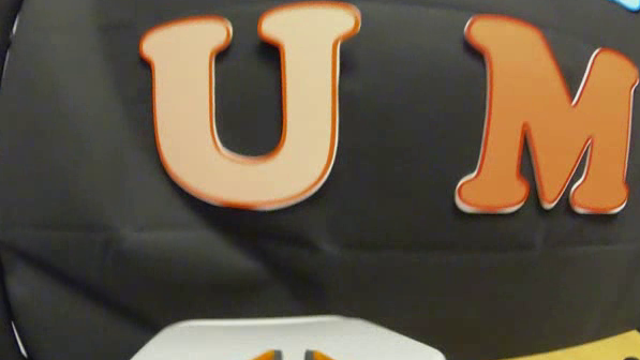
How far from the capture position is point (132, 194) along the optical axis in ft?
1.65

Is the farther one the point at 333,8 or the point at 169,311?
the point at 169,311

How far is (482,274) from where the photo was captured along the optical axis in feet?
1.64

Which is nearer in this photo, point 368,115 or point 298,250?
point 368,115

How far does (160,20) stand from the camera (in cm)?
46.2

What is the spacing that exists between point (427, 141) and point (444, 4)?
0.777ft

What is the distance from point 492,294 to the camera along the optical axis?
20.15 inches

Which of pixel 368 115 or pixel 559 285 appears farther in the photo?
pixel 559 285

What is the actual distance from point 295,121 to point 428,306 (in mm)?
401

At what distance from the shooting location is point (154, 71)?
18.73 inches

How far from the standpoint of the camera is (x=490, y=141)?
44.4cm

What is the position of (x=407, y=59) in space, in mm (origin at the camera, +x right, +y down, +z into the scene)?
(123, -188, 435)

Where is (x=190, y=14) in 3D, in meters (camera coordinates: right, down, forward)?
(-0.198, -0.302, 0.457)

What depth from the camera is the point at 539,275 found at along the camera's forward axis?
1.639 ft

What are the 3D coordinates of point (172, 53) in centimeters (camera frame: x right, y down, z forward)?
(-22.6, -23.0, 46.8)

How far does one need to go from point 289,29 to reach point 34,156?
0.49 meters

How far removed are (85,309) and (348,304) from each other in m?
0.50

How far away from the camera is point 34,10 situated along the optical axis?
40.9 cm

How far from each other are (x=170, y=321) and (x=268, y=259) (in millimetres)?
246

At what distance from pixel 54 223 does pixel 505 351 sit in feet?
3.04

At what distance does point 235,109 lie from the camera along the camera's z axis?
0.48m
